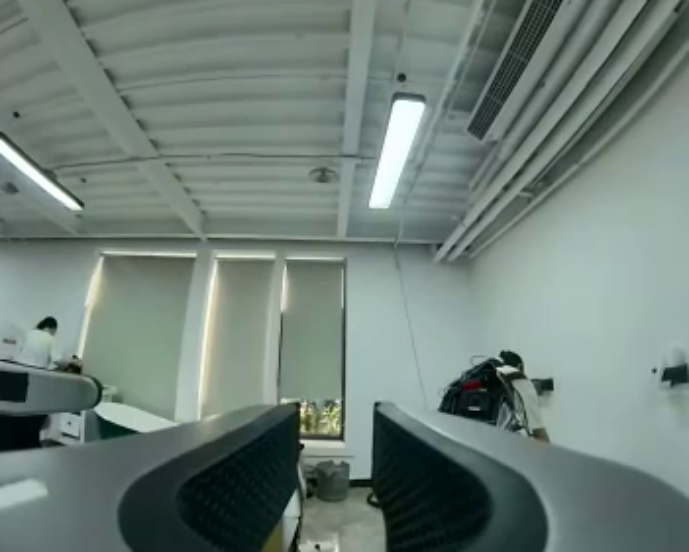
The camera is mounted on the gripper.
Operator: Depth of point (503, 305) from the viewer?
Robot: It's roughly 107.3 in from the lens.
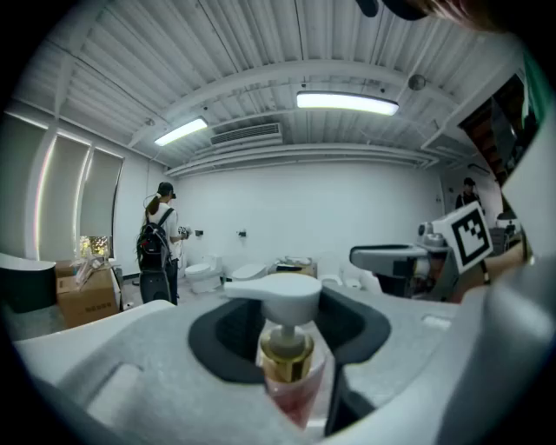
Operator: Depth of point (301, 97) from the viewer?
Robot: It's roughly 41.8 in from the lens.
